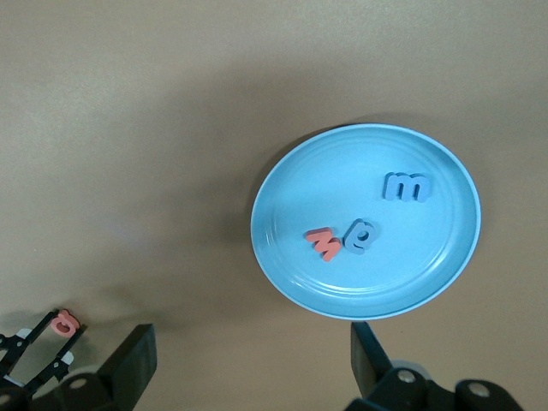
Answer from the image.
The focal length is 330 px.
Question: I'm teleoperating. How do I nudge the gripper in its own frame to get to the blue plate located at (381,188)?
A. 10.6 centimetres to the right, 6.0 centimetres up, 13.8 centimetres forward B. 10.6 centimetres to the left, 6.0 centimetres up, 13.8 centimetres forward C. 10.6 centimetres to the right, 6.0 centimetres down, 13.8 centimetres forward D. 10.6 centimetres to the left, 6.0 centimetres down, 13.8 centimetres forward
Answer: A. 10.6 centimetres to the right, 6.0 centimetres up, 13.8 centimetres forward

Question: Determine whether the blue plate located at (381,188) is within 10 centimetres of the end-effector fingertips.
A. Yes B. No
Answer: B. No

